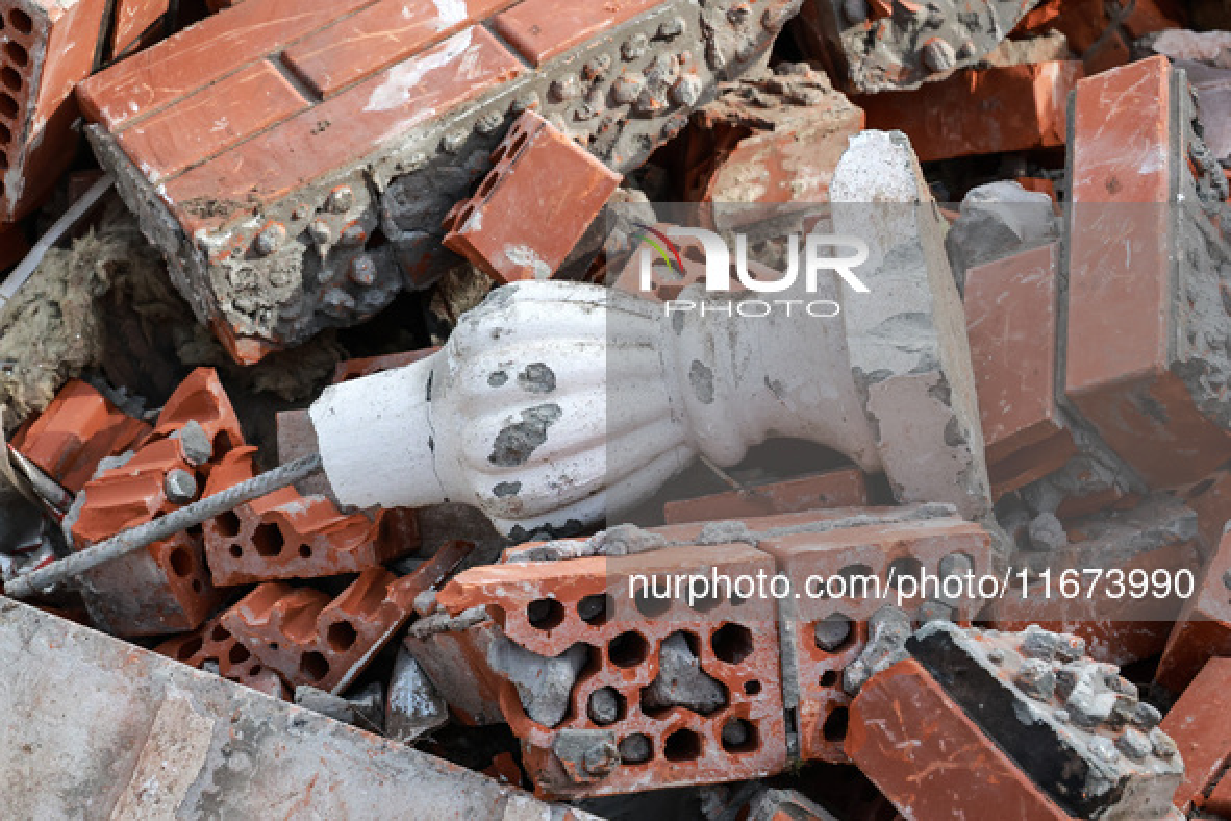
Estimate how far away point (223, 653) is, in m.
3.299
